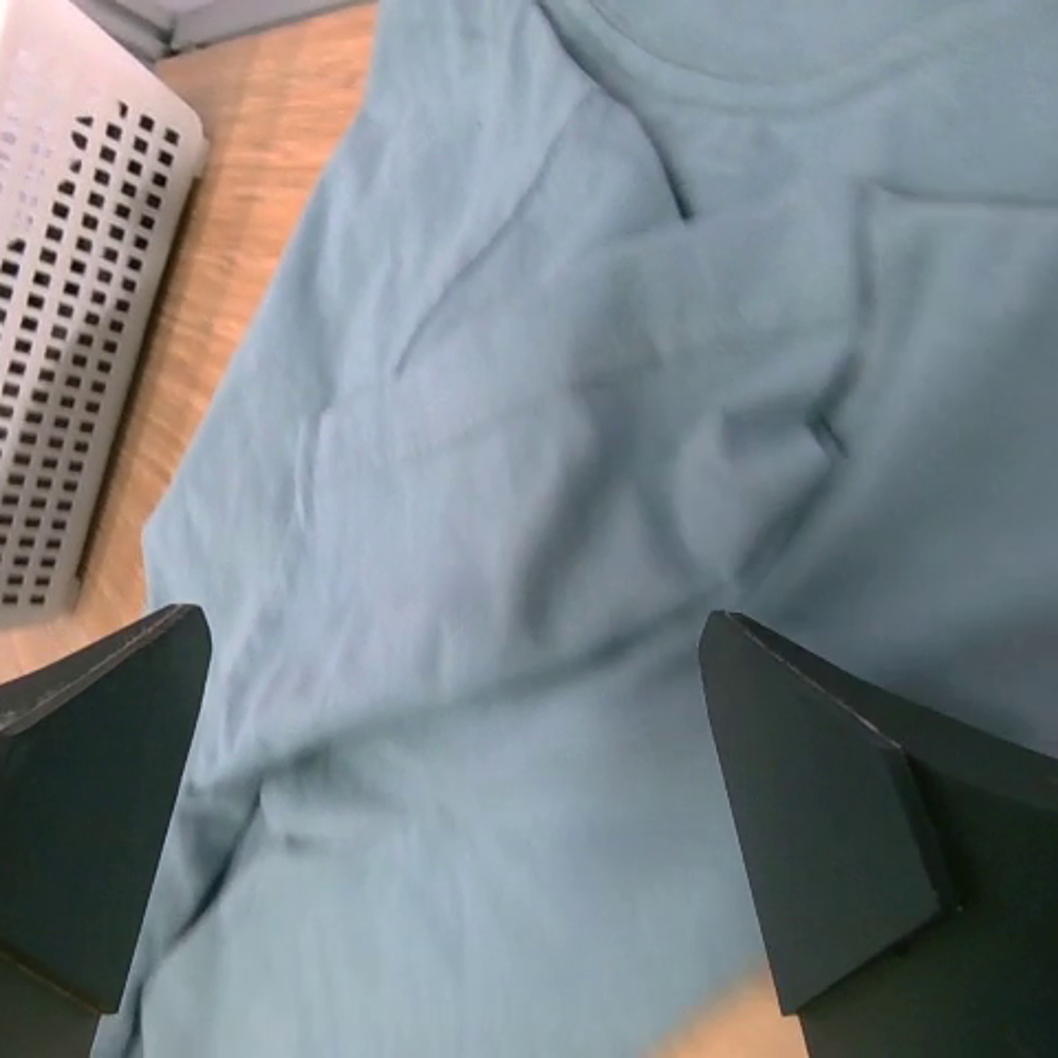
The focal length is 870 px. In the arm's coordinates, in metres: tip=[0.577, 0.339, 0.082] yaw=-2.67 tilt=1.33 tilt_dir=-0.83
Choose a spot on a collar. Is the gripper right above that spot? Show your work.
Collar: pixel (724, 67)
Going straight down, the gripper lands at: (592, 661)
Offset right in the image ≈ 0.045 m
Offset up in the image ≈ 0.119 m
Image right, in the arm's axes = (cos(yaw), sin(yaw)) = (cos(-2.67), sin(-2.67)) = (-0.891, -0.454)
Image up, in the arm's axes = (-sin(yaw), cos(yaw)) = (0.454, -0.891)
Move = offset right * image right + offset up * image up = 0.045 * (-0.891, -0.454) + 0.119 * (0.454, -0.891) = (0.014, -0.126) m
Goal = tip + move = (0.577, 0.339) + (0.014, -0.126) = (0.591, 0.213) m
Length of the move = sqrt(0.014^2 + (-0.126)^2) = 0.127 m
Lined up (within 0.02 m)? 0.127 >= 0.02, so no
